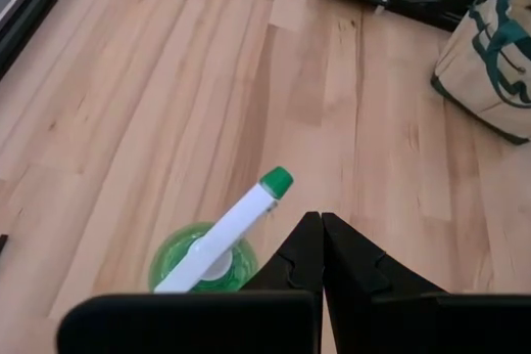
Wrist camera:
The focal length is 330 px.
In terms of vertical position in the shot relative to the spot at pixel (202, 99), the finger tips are further down.
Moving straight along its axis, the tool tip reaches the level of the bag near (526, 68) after 11.9 inches.
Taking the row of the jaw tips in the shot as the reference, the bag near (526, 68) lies above it.
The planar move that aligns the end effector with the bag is 10.3 inches to the right and 1.6 inches up.
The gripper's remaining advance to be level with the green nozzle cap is 2.8 inches.
